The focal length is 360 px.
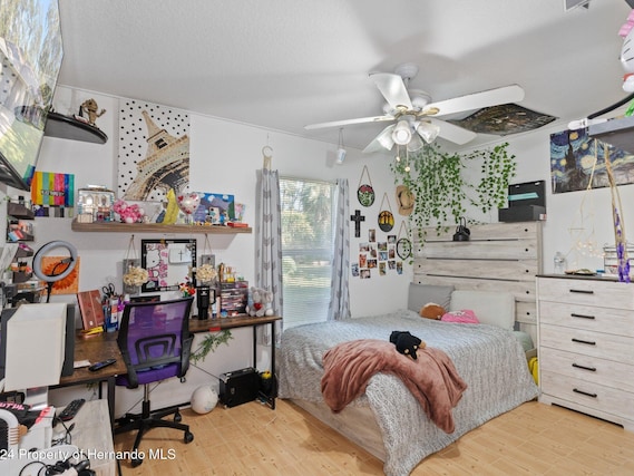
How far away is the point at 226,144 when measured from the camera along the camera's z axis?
3.55 m

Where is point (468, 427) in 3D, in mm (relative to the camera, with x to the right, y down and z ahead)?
(1144, 1427, 2684)

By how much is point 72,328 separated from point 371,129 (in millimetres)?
3094

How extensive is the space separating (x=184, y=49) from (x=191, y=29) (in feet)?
0.77

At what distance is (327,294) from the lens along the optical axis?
4147 millimetres

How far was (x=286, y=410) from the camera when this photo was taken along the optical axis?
10.2ft

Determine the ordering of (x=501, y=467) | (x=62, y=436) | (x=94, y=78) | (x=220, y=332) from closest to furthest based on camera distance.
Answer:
1. (x=62, y=436)
2. (x=501, y=467)
3. (x=94, y=78)
4. (x=220, y=332)

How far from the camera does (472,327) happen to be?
136 inches

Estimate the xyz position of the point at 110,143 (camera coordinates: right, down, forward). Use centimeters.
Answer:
(-168, -77, 302)

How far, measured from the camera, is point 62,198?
9.21 ft

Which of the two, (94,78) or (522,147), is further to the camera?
(522,147)

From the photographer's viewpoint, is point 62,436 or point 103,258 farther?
point 103,258

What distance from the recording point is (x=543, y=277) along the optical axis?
125 inches

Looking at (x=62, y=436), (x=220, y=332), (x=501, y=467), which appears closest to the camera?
(x=62, y=436)

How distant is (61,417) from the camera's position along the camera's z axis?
1.63m

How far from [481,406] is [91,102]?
3900 millimetres

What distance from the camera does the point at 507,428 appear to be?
2.72m

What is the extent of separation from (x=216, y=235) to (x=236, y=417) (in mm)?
1593

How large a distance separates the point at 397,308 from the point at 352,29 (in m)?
3.51

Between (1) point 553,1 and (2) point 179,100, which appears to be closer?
(1) point 553,1

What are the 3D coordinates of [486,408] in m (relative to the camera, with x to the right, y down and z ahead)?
(1.37, 1.38, 2.87)

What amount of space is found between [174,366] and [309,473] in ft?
3.86

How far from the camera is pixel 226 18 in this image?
1.96 meters
